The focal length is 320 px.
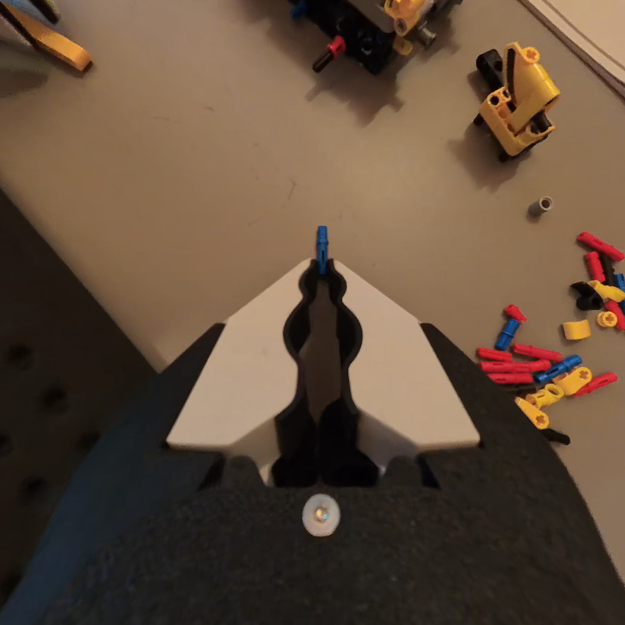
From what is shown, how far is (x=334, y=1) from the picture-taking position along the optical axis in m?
0.143

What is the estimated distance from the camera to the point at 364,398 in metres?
0.074

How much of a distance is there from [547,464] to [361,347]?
0.046 metres

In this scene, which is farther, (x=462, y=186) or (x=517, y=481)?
(x=462, y=186)

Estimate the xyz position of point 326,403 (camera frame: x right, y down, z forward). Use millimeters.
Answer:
(7, 42, 149)

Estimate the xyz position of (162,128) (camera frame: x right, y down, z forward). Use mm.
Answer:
(-73, -91, 155)

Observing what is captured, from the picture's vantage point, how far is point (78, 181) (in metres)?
0.152

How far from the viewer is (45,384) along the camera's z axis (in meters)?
0.128

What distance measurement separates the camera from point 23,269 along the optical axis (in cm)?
13.5

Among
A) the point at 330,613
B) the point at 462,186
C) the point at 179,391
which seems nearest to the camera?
the point at 330,613

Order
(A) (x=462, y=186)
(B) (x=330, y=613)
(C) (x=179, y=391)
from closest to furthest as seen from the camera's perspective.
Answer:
(B) (x=330, y=613)
(C) (x=179, y=391)
(A) (x=462, y=186)

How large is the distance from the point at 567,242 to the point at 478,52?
115 mm

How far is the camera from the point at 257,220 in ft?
0.505

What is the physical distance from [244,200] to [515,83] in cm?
13.2

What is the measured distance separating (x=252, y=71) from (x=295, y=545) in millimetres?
195

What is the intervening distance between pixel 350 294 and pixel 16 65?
200 millimetres

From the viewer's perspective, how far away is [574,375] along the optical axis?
0.145m

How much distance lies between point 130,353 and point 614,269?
239 millimetres

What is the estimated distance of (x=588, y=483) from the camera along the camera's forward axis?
14.9 centimetres

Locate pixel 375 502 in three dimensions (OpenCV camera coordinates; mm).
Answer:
(10, 30, 52)

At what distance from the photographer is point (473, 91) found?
0.529ft

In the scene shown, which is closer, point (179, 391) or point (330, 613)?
point (330, 613)
